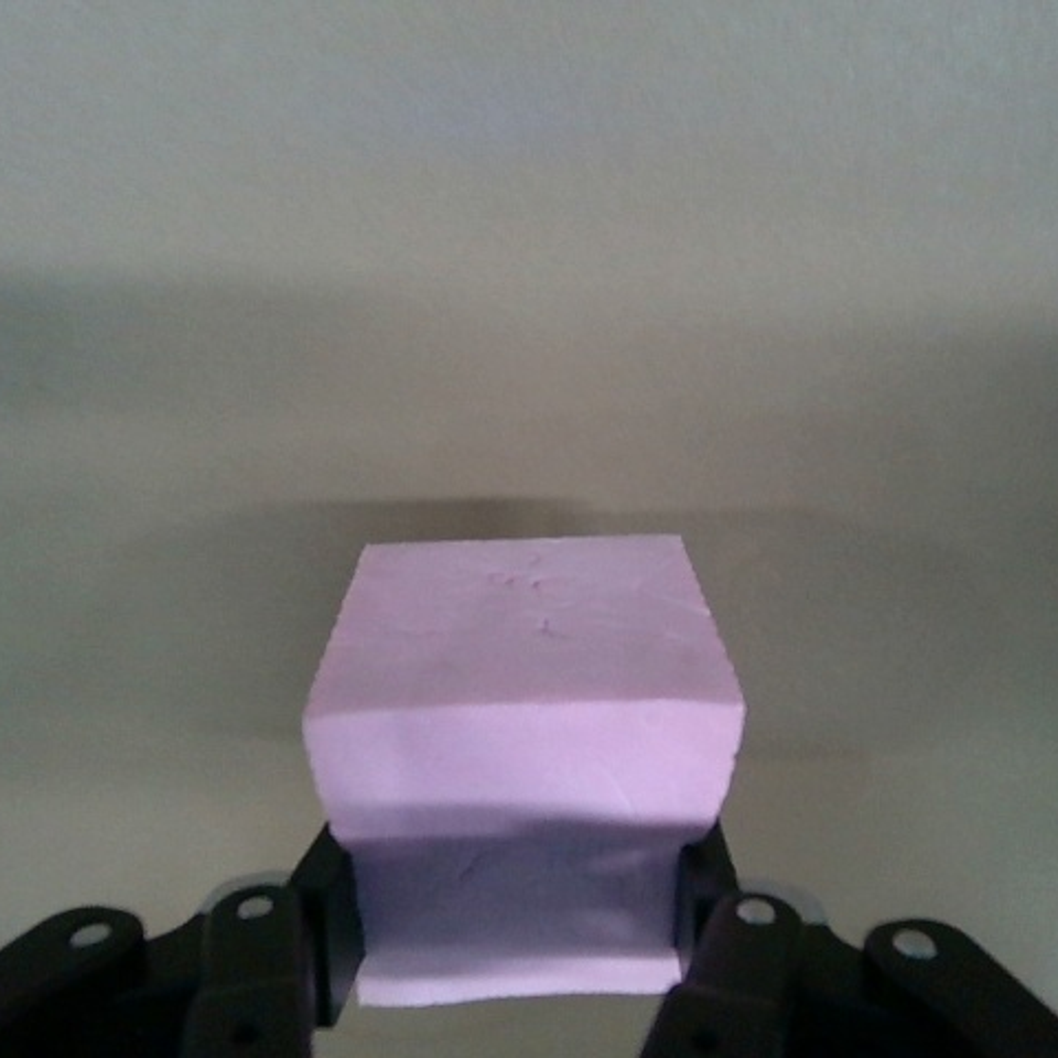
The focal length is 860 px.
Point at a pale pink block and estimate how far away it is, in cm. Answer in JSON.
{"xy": [523, 726], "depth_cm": 11.8}
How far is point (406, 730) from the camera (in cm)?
11.7
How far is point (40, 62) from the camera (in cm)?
18.0
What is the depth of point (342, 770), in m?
0.120
